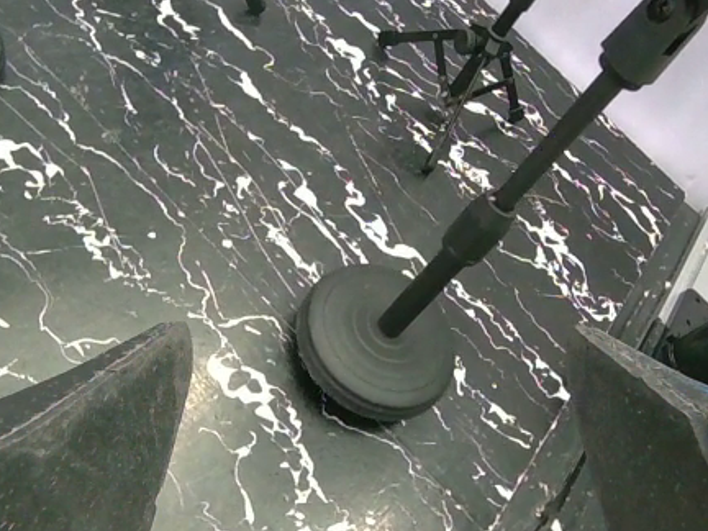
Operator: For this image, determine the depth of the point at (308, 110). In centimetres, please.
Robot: 54.0 cm.
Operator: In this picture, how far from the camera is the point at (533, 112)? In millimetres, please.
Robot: 683 mm.
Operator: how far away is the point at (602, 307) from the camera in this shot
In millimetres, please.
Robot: 569 mm.
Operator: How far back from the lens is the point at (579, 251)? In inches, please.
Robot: 23.4 in.
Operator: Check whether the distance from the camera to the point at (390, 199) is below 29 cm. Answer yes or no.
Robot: No.
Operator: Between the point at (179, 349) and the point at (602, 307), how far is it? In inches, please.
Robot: 19.7 in.
